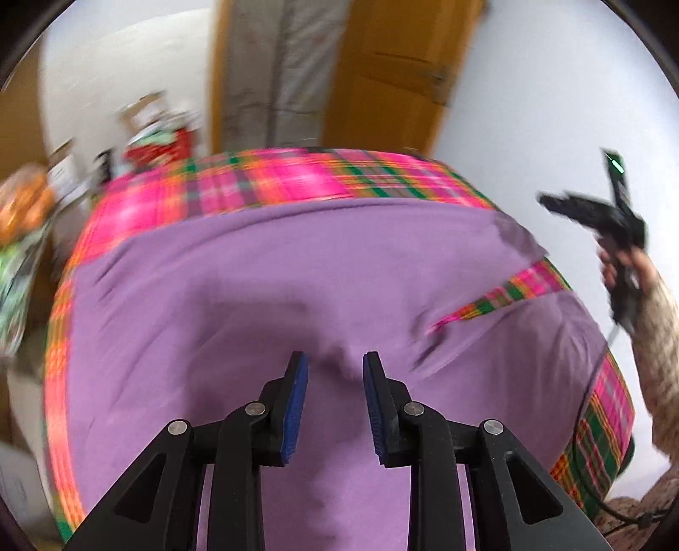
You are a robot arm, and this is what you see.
1. how much behind the surface at (269, 150) is the red package seen at (166, 148)
40.4cm.
2. distance camera the surface at (193, 139)
106.1cm.
3. Please compute the straight-line distance between the red package seen at (166, 148) and the purple garment seen at (255, 288).
111.1cm.
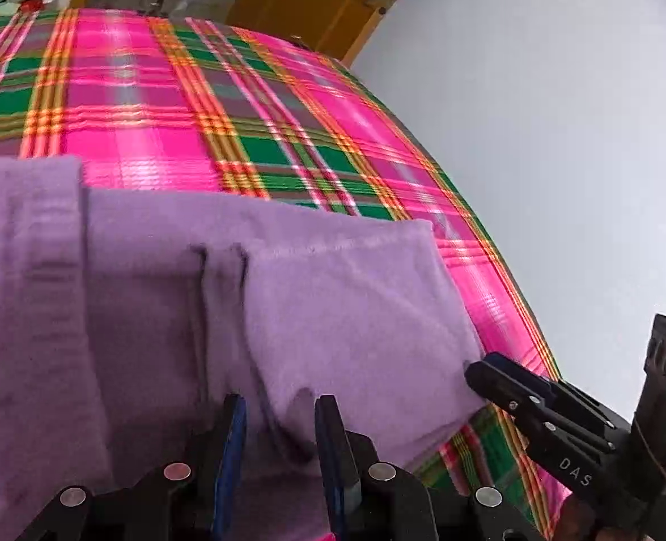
4. how much behind the folded purple garment seen at (71, 322) is the surface at (292, 292)
7.0cm.
5. distance camera the surface at (519, 338)
31.3cm.
6. Please compute the straight-line distance between the surface at (73, 103) and the plaid cloth seen at (151, 94).
6.6cm.
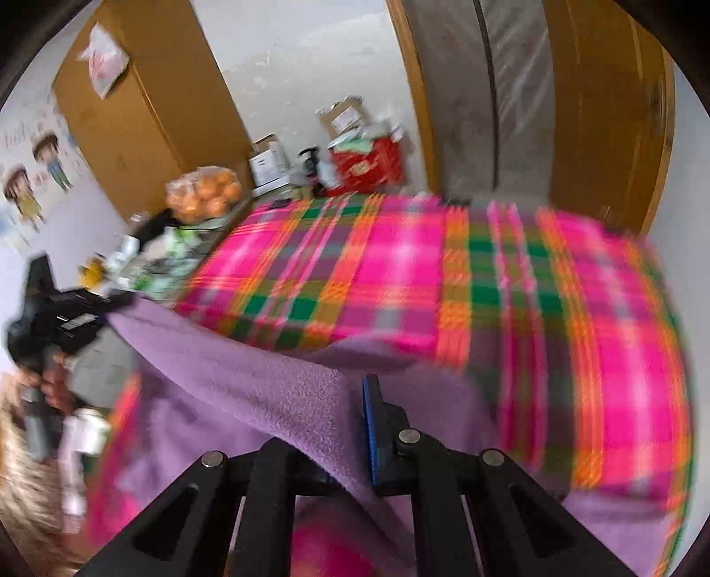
7. how much behind the surface at (380, 454) is the surface at (324, 101)
100.5cm.
8. distance camera the surface at (565, 384)
17.8cm.
9. Please compute the straight-line distance between the surface at (565, 384) and the surface at (498, 309).
10.1cm.
